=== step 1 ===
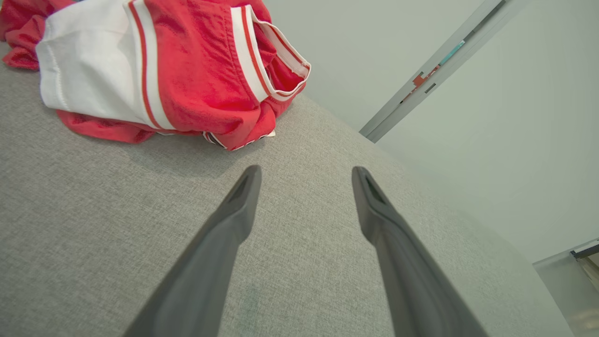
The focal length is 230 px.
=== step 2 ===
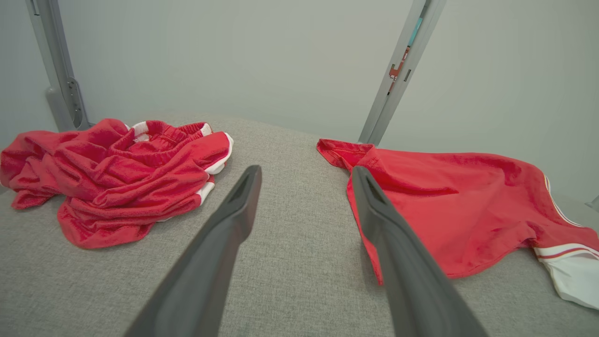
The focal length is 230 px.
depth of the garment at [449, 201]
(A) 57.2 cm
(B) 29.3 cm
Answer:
B
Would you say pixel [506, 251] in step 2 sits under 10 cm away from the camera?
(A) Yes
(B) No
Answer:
B
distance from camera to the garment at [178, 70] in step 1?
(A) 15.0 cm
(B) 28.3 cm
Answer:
A
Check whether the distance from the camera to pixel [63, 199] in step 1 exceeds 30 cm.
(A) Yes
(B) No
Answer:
B
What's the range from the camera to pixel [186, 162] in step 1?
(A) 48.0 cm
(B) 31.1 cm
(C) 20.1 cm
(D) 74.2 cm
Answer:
C
